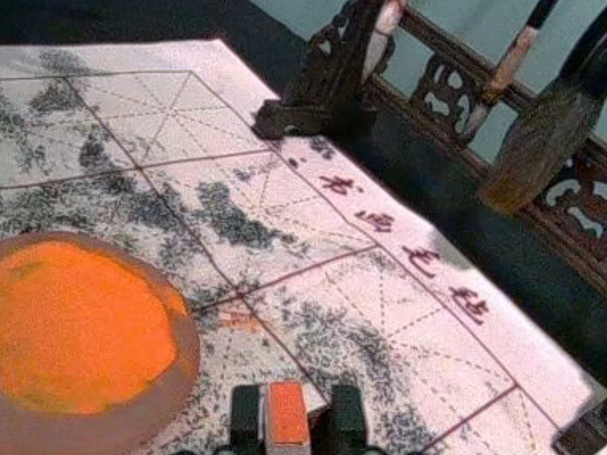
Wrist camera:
(1) How far away does the spot at (139,191) sit from the point where this was shot (inches)? Leave out the unit.
Solution: 12.7
(2) How far away does the spot at (108,54) sit from the point where this was shot (inches)? Leave out the unit.
Solution: 16.7
(3) How far away does the spot at (437,400) sit from the point where this was shot (inches)? Leave out the unit.
Solution: 11.0
(4) How far away does the spot at (245,91) sit from the point where this was shot (inches)? Leave out the unit.
Solution: 17.8
(5) How far away does the spot at (320,24) sit from the point where this was shot (inches)? Leave out the unit.
Solution: 22.2
(6) How far away does the spot at (204,436) sit from the point where this was shot (inches)? Leave out the unit.
Solution: 9.0
